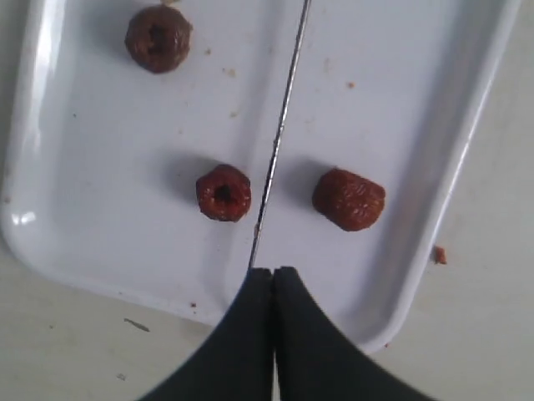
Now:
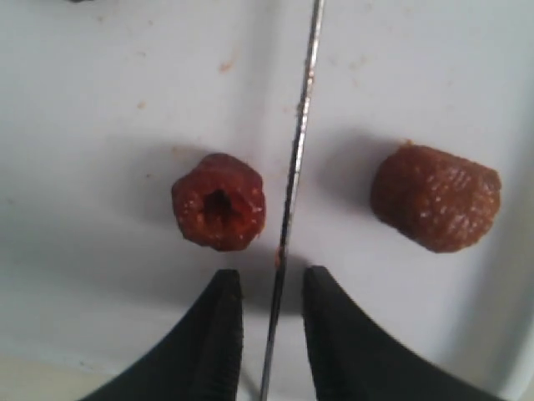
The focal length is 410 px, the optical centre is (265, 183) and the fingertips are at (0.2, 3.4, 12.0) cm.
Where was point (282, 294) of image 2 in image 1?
[257, 252]
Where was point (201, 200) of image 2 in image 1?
[213, 190]
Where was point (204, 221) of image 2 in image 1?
[214, 202]
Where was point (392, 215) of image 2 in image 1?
[323, 208]
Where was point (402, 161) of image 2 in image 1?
[330, 177]
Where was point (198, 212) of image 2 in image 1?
[212, 197]
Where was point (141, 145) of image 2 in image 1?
[176, 156]
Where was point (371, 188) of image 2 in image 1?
[313, 192]
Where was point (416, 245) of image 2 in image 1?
[335, 226]
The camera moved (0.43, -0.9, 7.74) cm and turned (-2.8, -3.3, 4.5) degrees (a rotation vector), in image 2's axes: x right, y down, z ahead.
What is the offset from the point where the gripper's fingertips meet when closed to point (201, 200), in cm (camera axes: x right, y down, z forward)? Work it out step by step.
In image 1: (213, 190)
Lens distortion: small
Without the rotation = (213, 190) rotated by (2.8, 3.3, -4.5) degrees = (237, 173)
Shift in x = 237 - 201 = 36 px
Pixels from centre = 237 - 265 = -28 px
Depth = (focal length * move right - pixels from centre * move ahead) / shift = (410 * 0.43 - (-28) * 7.74) / 36 = (176.3 - (-216.72)) / 36 = 393.02 / 36 = 10.9 cm
Right of the camera = (x - centre x) * depth / focal length = (201 - 265) * 10.9 / 410 = -1.7 cm
Down from the camera = (y - centre y) * depth / focal length = (200 - 183) * 10.9 / 410 = 0.5 cm
From the fingertips = (right, down, depth) - fingertips = (-1.7, 0.5, 10.9) - (0.2, 3.4, 12.0) = (-1.9, -2.9, -1.1) cm
Would the fingertips close on that exact spot? no
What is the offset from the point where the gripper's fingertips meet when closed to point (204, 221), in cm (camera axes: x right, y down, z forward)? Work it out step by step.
In image 1: (214, 202)
Lens distortion: small
Without the rotation = (214, 202) rotated by (2.8, 3.3, -4.5) degrees = (239, 185)
Shift in y = 185 - 221 = -36 px
Pixels from centre = 185 - 183 = 2 px
Depth = (focal length * move down - pixels from centre * move ahead) / shift = (410 * (-0.9) - 2 * 7.74) / (-36) = (-369 - 15.48) / (-36) = -384.48 / (-36) = 10.7 cm
Right of the camera = (x - centre x) * depth / focal length = (204 - 265) * 10.7 / 410 = -1.6 cm
Down from the camera = (y - centre y) * depth / focal length = (221 - 183) * 10.7 / 410 = 1.0 cm
From the fingertips = (right, down, depth) - fingertips = (-1.6, 1.0, 10.7) - (0.2, 3.4, 12.0) = (-1.8, -2.4, -1.3) cm
Would the fingertips close on that exact spot? no
